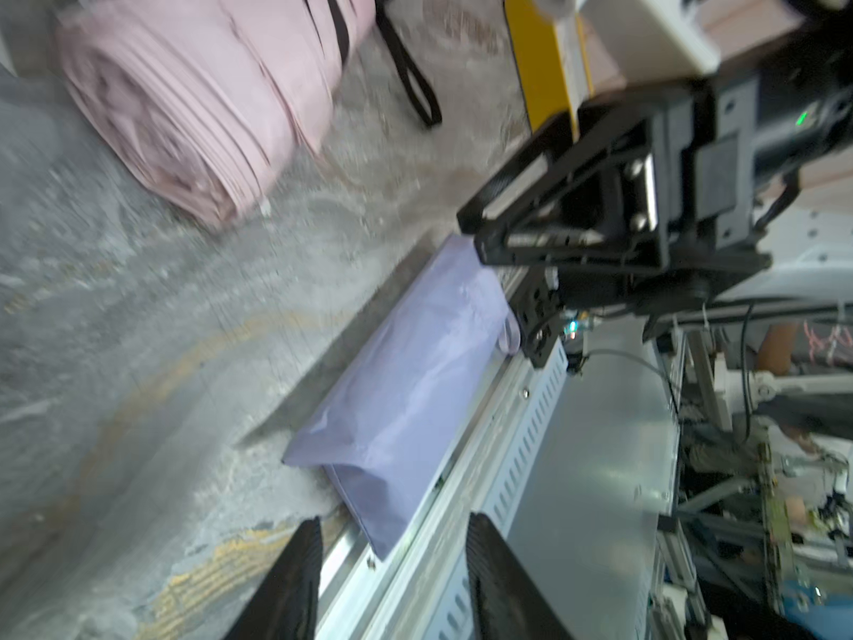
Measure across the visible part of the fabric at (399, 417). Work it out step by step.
Real size ≈ 15.1 cm
Edges: (341, 495), (500, 286)
Size in pixels = sqrt((500 - 341)^2 + (495 - 286)^2) = 263 px
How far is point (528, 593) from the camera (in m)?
0.066
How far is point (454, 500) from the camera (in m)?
0.242
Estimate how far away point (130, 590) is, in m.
0.123
